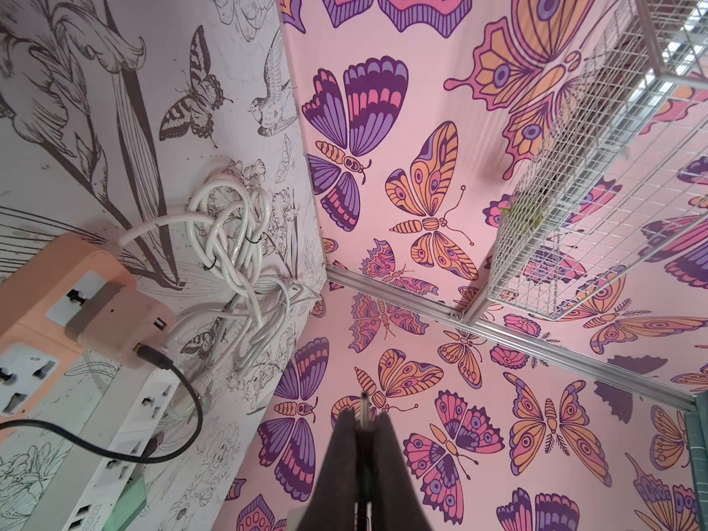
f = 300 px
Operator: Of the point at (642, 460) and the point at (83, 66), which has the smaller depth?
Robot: point at (83, 66)
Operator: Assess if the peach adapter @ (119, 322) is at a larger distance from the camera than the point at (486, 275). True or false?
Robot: False
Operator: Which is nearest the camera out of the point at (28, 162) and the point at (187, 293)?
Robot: point at (28, 162)
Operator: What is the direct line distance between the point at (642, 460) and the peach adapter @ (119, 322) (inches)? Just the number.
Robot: 38.8
